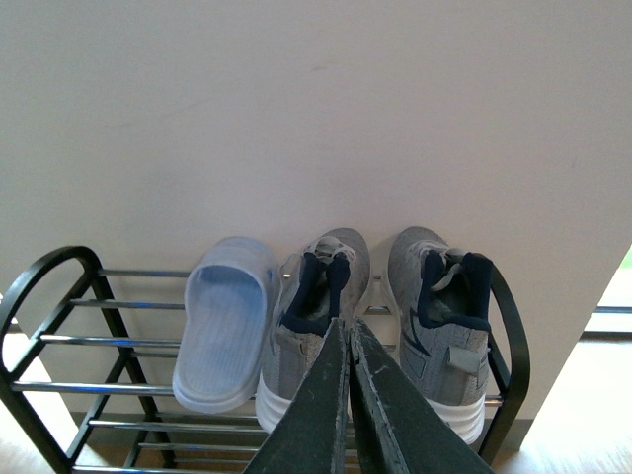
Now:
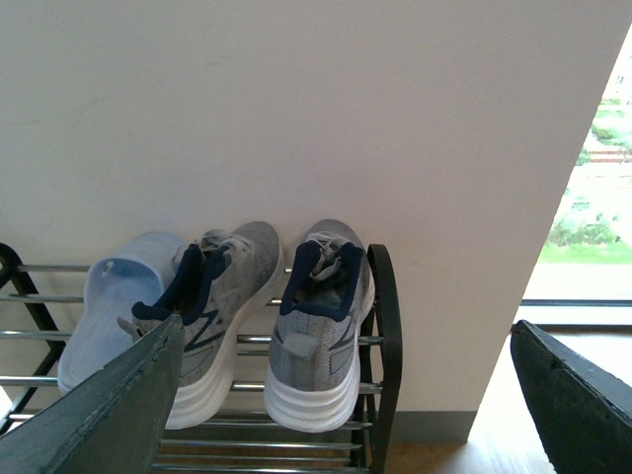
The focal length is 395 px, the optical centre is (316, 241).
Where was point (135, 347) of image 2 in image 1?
on the gripper
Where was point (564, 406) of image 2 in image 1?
on the gripper
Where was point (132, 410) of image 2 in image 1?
on the gripper
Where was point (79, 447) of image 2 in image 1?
on the gripper
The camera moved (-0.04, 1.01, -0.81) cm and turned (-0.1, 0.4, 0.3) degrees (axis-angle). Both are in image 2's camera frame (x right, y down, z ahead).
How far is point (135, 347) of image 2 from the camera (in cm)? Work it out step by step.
Match in image 1: it moves with the camera, so can't triangulate
Depth: about 8.4 cm
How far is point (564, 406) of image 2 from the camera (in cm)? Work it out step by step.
Match in image 1: it moves with the camera, so can't triangulate
Depth: about 8.0 cm
